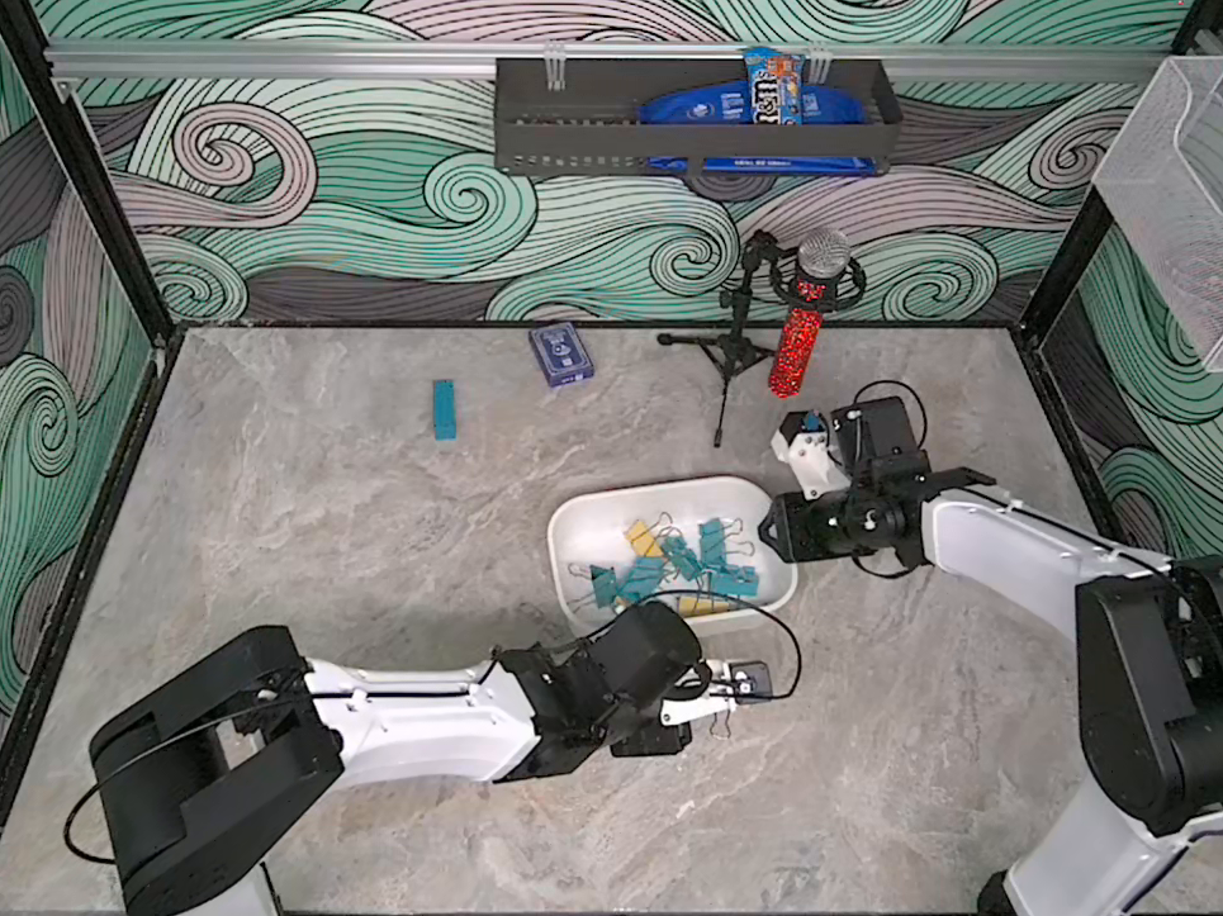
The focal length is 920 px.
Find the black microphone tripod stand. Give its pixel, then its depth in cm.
(767, 270), 98.0 cm
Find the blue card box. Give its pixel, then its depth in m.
(563, 357), 1.183 m
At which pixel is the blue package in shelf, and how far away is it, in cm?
(710, 103), 94.7 cm
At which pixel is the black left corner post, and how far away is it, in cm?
(42, 52), 95.0 cm
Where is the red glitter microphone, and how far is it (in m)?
(823, 260), 0.922 m
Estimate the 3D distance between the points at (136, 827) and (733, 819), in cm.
56.3
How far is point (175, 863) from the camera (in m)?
0.43
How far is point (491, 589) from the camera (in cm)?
98.9
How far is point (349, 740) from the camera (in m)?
0.48
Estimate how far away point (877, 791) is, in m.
0.85
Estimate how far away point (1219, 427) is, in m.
0.94
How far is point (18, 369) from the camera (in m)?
0.96
